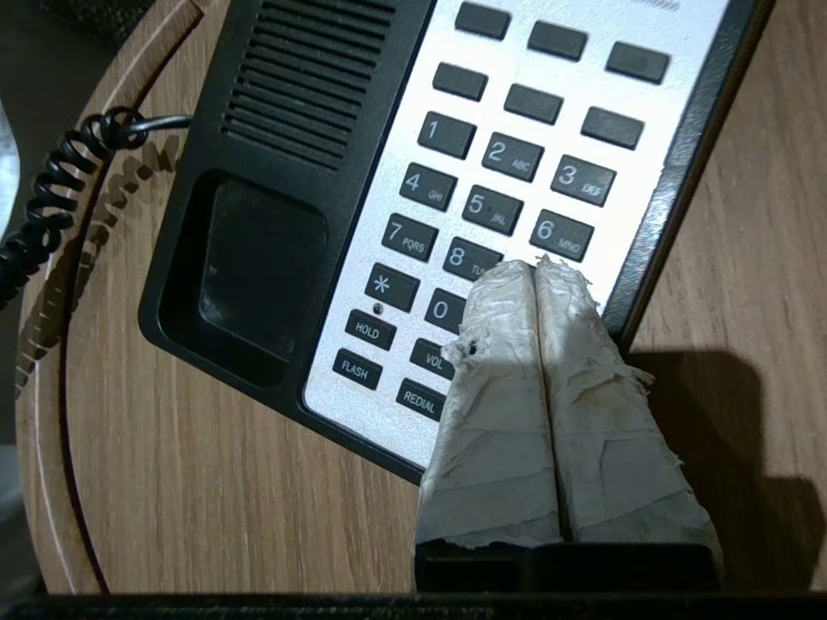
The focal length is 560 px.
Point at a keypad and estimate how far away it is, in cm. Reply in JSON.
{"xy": [510, 158], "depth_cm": 14.1}
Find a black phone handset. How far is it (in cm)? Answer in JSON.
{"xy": [112, 132], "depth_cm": 20.4}
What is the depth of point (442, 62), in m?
0.146
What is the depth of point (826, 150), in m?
0.166
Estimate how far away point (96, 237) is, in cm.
21.8
